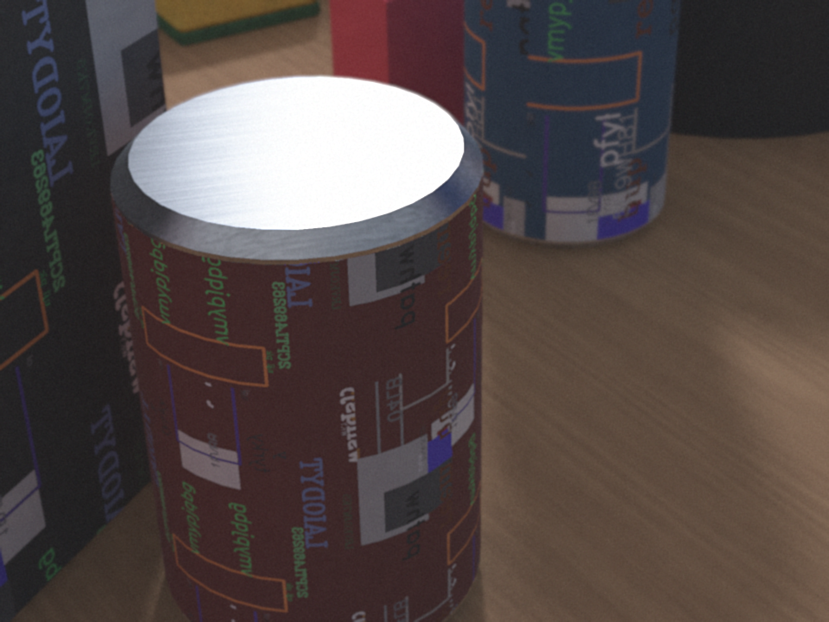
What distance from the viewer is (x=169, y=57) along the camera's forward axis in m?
0.61

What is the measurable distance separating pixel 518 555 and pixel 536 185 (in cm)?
14.4

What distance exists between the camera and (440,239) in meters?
0.28

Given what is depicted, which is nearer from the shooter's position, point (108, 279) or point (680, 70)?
point (108, 279)

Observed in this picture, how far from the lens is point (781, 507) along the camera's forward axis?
0.37 metres

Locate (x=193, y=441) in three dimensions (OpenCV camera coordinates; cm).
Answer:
(-4.4, 2.6, 30.2)

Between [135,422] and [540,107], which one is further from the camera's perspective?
[540,107]

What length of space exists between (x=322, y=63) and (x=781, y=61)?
0.18 metres

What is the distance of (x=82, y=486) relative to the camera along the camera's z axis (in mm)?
358

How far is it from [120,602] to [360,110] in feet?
0.42

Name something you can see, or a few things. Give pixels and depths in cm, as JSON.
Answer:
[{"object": "can", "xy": [308, 349], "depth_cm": 28.2}]

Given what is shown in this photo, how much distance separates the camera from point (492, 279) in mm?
466

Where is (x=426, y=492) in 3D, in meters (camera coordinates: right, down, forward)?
(0.002, 0.037, 0.312)

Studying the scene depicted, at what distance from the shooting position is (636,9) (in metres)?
0.44

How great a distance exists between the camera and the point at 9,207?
31.1 centimetres

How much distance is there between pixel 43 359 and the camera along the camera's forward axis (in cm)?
33.3

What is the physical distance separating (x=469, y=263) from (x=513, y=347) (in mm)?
140

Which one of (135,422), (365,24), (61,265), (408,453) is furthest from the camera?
(365,24)
